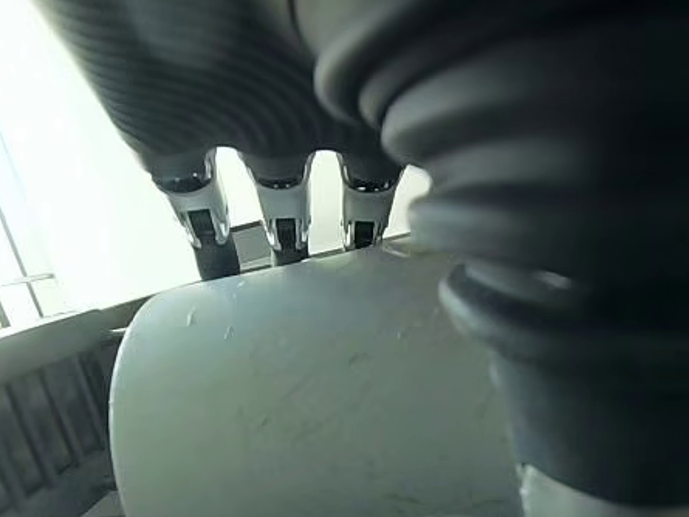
For pixel [463, 508] versus pixel [372, 293], the deeper object is pixel [372, 293].
Taking depth into account, pixel [304, 353] and the cup at [319, 397] are nine millimetres apart.
The range from the camera to the cup at [319, 397] is eighty-five millimetres.
In camera coordinates, pixel [257, 325] has a depth of ninety-one millimetres.
Looking through the camera, pixel [282, 503] is about seventy-nine millimetres away.
Measured from the camera, pixel [304, 353] is eighty-nine millimetres away.
Along the camera's viewing axis, pixel [403, 432] is eighty-one millimetres out.
